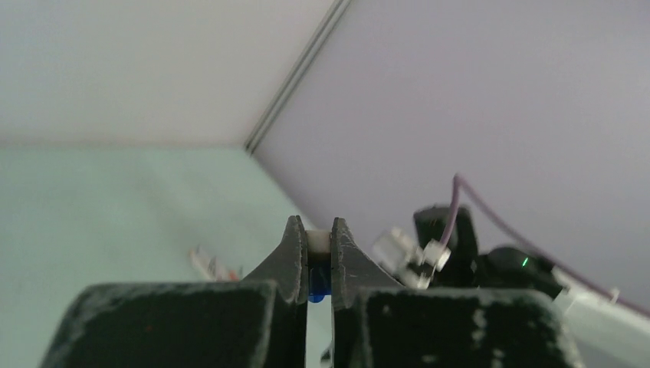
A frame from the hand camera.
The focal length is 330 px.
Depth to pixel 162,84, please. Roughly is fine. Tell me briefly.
Somewhere near 610 mm.

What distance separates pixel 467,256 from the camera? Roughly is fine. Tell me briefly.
Approximately 383 mm.

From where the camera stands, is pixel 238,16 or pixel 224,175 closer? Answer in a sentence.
That's pixel 238,16.

